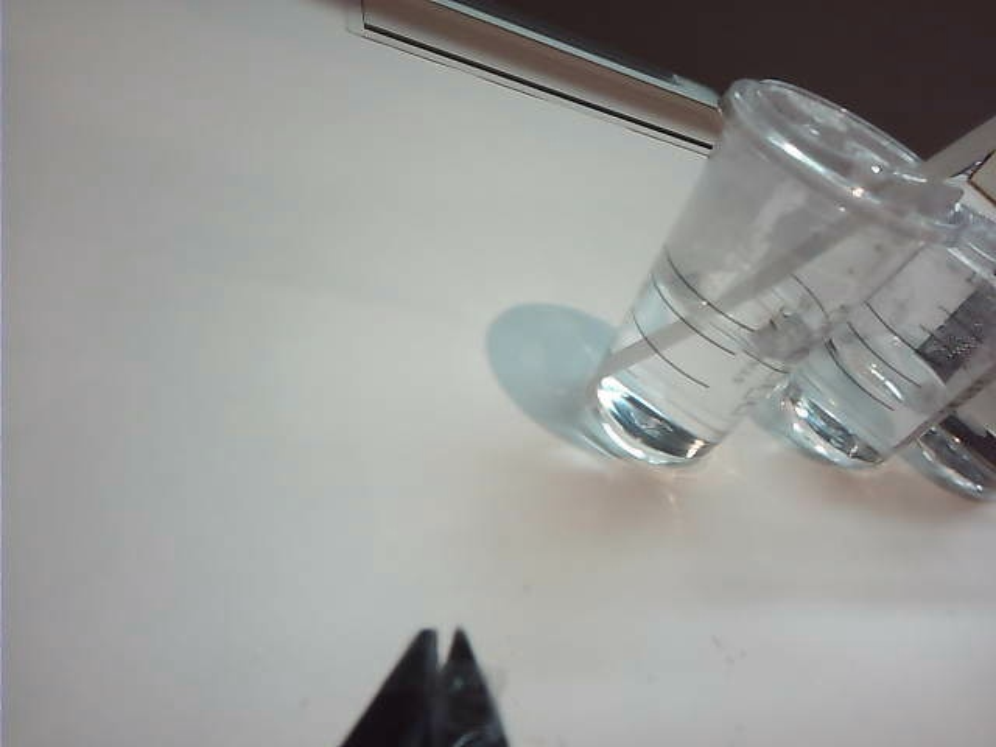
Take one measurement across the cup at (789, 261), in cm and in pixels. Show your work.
Actual size ≈ 15.3 cm
Endpoints: (700, 456), (855, 117)
Size in the image = √((855 - 700)² + (456 - 117)²) = 373 px
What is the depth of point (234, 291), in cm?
29.7
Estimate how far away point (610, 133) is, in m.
0.62
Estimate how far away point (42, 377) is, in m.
0.23
